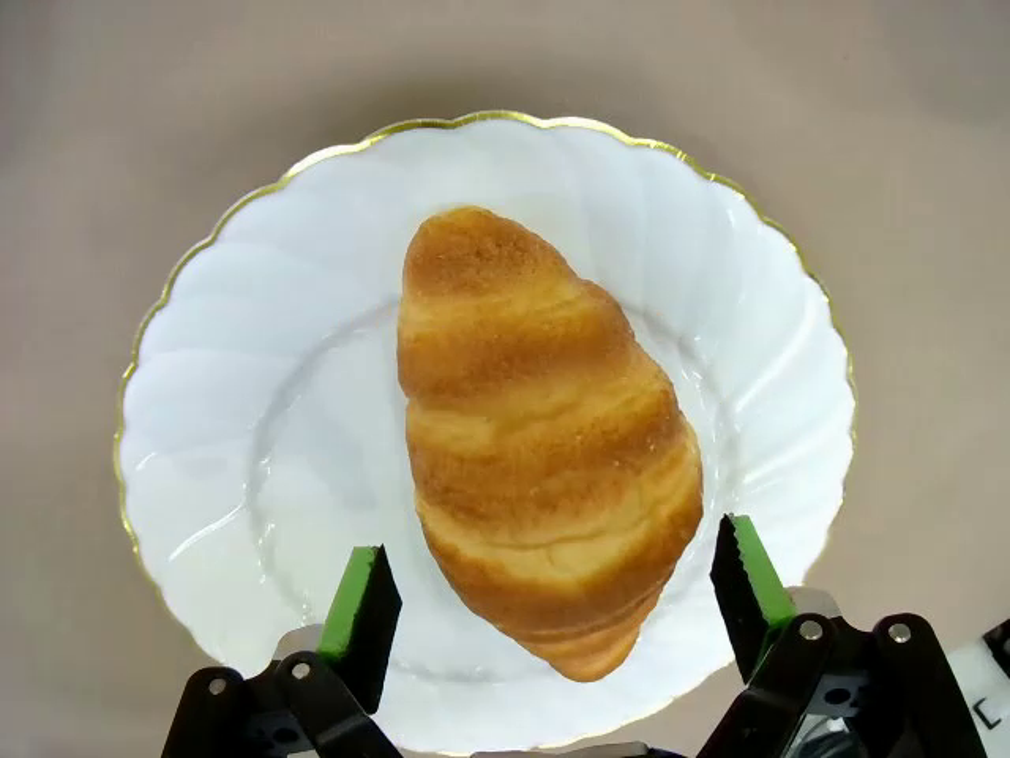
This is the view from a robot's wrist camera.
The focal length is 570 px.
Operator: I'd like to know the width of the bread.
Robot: 6 centimeters
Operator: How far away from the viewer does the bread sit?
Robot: 11 centimeters
